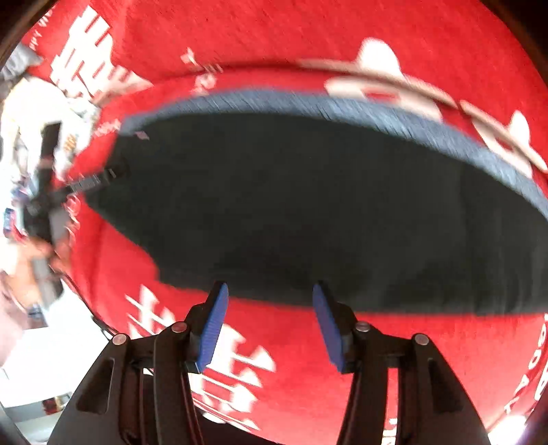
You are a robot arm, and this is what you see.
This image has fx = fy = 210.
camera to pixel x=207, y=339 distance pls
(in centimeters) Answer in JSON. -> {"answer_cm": 8.2}
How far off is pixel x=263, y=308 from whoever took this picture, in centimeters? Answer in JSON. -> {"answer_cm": 20.1}
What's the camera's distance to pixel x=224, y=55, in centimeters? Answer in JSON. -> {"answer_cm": 21.0}
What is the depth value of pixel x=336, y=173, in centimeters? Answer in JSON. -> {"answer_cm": 19.2}
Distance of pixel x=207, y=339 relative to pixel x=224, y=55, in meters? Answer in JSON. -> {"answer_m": 0.326}
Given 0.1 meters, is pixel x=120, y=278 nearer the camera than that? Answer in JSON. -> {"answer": false}
